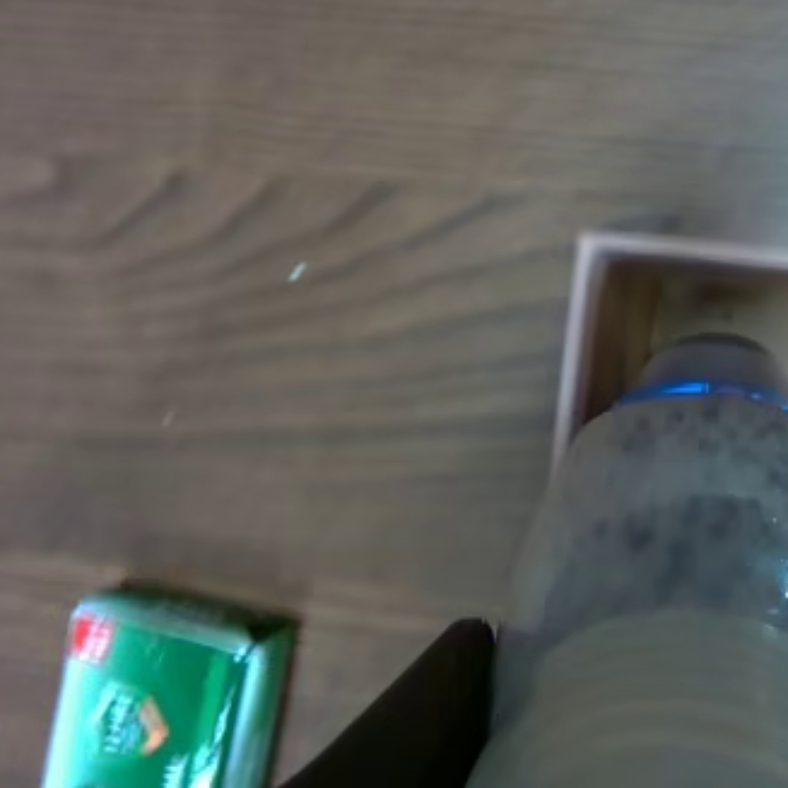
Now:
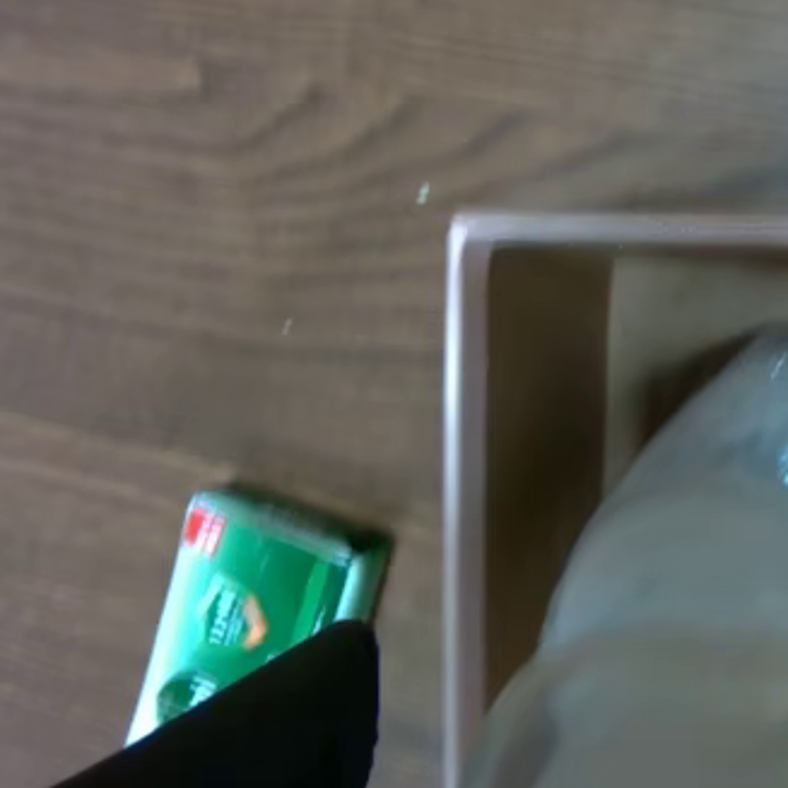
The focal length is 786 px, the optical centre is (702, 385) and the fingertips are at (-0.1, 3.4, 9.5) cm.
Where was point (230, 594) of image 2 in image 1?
[125, 699]
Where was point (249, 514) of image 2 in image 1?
[141, 614]
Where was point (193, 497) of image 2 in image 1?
[80, 602]
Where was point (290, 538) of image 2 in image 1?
[185, 634]
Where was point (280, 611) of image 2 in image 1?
[180, 710]
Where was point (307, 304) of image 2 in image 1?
[188, 393]
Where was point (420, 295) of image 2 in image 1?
[306, 373]
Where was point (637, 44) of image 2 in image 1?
[498, 108]
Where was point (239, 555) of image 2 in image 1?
[132, 657]
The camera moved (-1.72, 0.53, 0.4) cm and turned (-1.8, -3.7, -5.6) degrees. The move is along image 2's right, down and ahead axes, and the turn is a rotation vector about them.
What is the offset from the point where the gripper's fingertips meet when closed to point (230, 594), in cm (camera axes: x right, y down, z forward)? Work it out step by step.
In image 1: (125, 699)
Lens distortion: small
With the camera's turn undone = (125, 699) rotated by (1.8, 3.7, 5.6) degrees = (180, 606)
Disparity in x = 180 - 230 = -50 px
Pixels from centre = 180 - 702 = -522 px
Depth = (focal length × move right - pixels from centre × move ahead) / disparity = (786 × (-1.72) - (-522) × 0.4) / (-50) = (-1351.92 - (-208.8)) / (-50) = -1143.12 / (-50) = 22.9 cm
Right of the camera ≈ -14.0 cm
Down from the camera ≈ 6.1 cm
Offset = (right, down, depth) - fingertips = (-14.0, 6.1, 22.9) - (-0.1, 3.4, 9.5) = (-13.9, 2.7, 13.4) cm
Between the fingers? no
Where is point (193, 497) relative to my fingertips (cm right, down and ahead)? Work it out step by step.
In image 1: (80, 602)
Lens distortion: small
With the camera's turn undone = (80, 602) rotated by (1.8, 3.7, 5.6) degrees = (147, 510)
Disparity in x = 147 - 193 = -46 px
Pixels from centre = 147 - 702 = -555 px
Depth = (focal length × move right - pixels from centre × move ahead) / disparity = (786 × (-1.72) - (-555) × 0.4) / (-46) = (-1351.92 - (-222)) / (-46) = -1129.92 / (-46) = 24.6 cm
Right of the camera ≈ -16.1 cm
Down from the camera ≈ 3.6 cm
Offset = (right, down, depth) - fingertips = (-16.1, 3.6, 24.6) - (-0.1, 3.4, 9.5) = (-16.0, 0.2, 15.1) cm
Between the fingers? no
